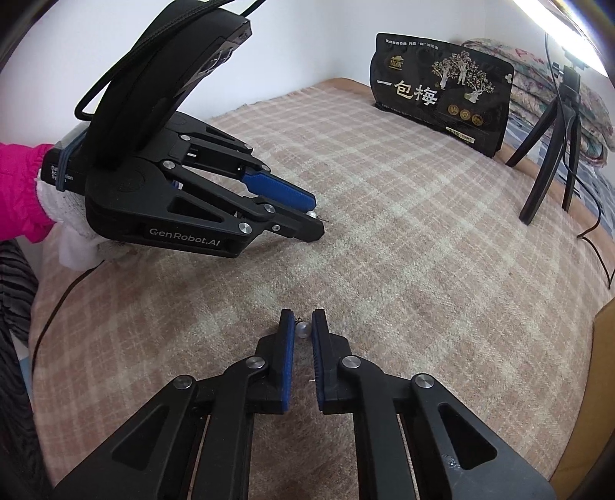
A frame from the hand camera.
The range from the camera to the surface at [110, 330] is 5.1 inches.
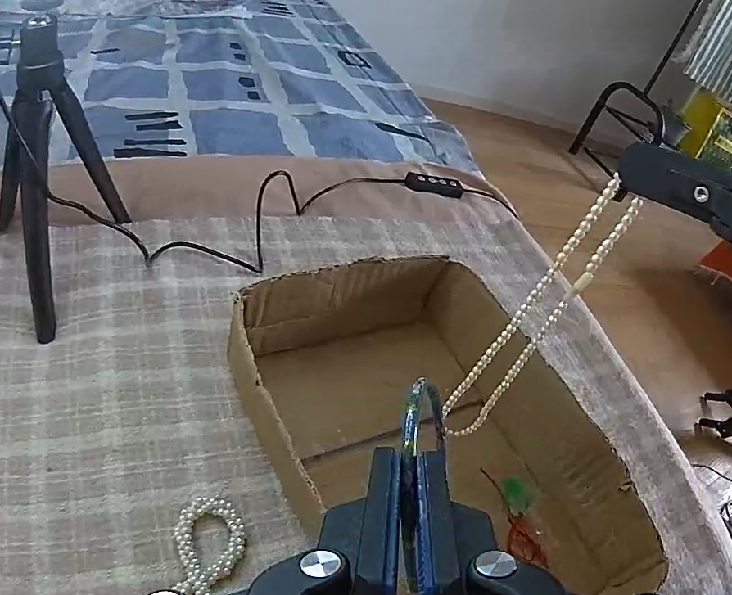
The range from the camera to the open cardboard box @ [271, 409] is 9.1 inches.
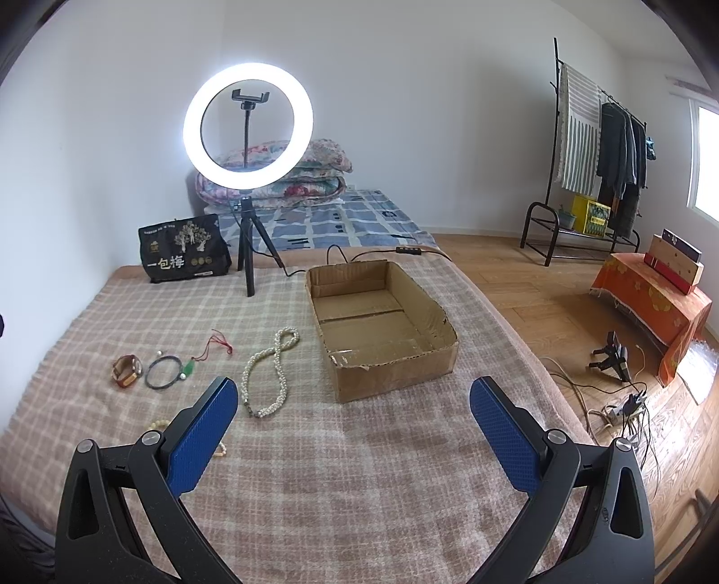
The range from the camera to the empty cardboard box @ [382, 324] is 18.1 inches.
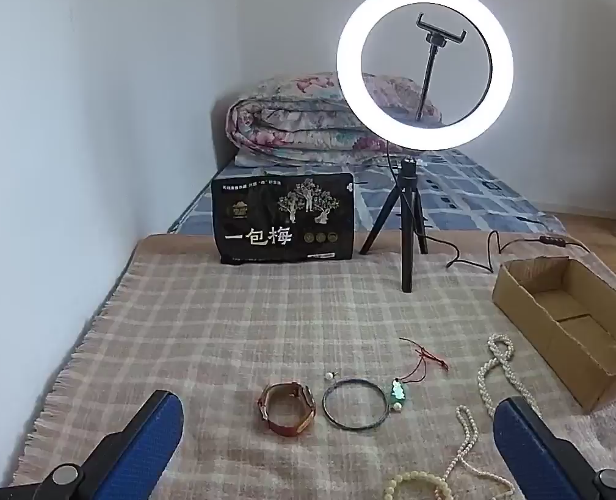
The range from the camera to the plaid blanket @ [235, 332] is 18.8 inches.
